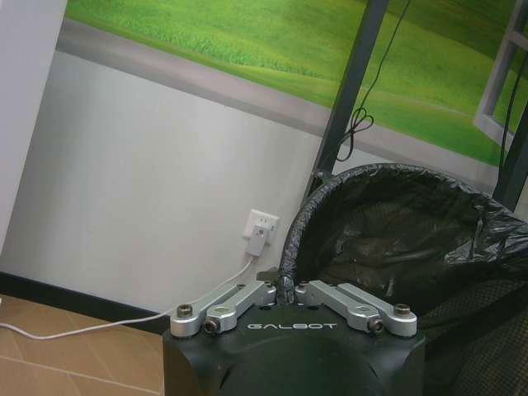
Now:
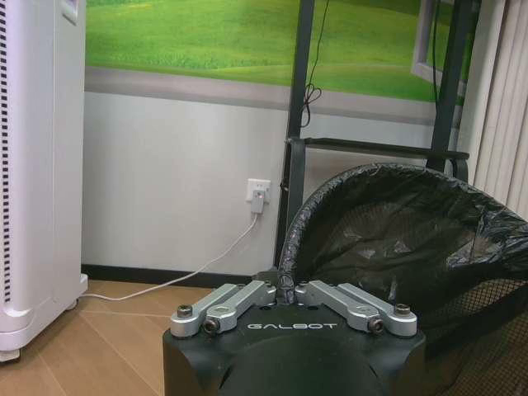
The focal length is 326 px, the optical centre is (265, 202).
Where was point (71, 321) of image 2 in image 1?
out of view
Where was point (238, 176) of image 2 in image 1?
[240, 203]
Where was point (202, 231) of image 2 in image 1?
[178, 263]
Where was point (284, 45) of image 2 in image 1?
[331, 56]
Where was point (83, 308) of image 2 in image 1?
out of view
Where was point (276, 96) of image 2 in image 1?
[310, 115]
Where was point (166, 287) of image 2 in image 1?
[117, 327]
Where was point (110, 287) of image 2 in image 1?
[37, 316]
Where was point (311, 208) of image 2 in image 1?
moved
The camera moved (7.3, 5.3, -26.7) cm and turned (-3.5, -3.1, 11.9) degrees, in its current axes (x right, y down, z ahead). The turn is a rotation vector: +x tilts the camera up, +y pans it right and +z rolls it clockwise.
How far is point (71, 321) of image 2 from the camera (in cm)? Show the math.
In image 1: out of view, so can't triangulate
Estimated depth ≈ 93.7 cm
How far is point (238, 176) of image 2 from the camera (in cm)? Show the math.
In image 1: (240, 203)
Lens distortion: small
Without the rotation = (240, 203) rotated by (3.5, 3.1, -11.9) degrees = (256, 187)
Disparity in x = 256 - 238 = 18 px
Pixels from centre = 256 - 265 = -9 px
Depth = (focal length · move right - pixels from centre · move ahead) / disparity = (326 · 7.3 - (-9) · (-26.7)) / 18 = (2379.8 - 240.3) / 18 = 2139.5 / 18 = 118.9 cm
